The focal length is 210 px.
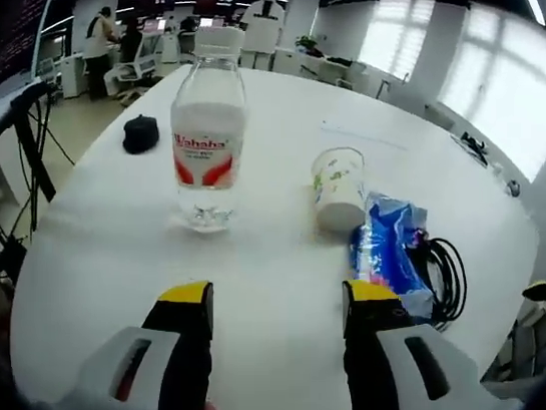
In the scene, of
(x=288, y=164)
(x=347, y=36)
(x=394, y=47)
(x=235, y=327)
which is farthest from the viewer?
(x=347, y=36)

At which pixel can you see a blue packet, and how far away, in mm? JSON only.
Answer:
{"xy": [387, 247], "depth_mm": 203}

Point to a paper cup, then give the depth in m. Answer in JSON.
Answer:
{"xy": [338, 187], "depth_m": 0.211}

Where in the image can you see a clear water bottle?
(207, 131)

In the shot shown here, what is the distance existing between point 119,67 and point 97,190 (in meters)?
2.632

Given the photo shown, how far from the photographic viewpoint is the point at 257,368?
127 millimetres

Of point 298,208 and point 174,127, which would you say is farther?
point 298,208

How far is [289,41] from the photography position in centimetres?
437.5

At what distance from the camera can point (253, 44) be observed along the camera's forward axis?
81.00 inches

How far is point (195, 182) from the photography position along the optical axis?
0.499 ft

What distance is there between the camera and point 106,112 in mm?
1764

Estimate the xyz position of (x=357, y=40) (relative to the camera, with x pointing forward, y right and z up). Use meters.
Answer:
(3.540, 1.957, 3.782)

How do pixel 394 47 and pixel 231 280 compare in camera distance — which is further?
pixel 394 47

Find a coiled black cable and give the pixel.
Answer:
[446, 270]

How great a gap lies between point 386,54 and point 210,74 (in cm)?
447.1

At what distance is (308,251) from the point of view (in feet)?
0.702

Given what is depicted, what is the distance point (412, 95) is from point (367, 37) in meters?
3.299

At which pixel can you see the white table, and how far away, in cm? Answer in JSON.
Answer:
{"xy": [281, 282], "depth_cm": 18.5}

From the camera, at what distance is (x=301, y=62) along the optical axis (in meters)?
2.655

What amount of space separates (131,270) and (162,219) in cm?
6.6

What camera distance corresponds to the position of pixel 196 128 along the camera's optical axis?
122mm

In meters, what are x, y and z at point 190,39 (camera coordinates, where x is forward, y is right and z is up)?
(1.733, -0.959, 1.853)
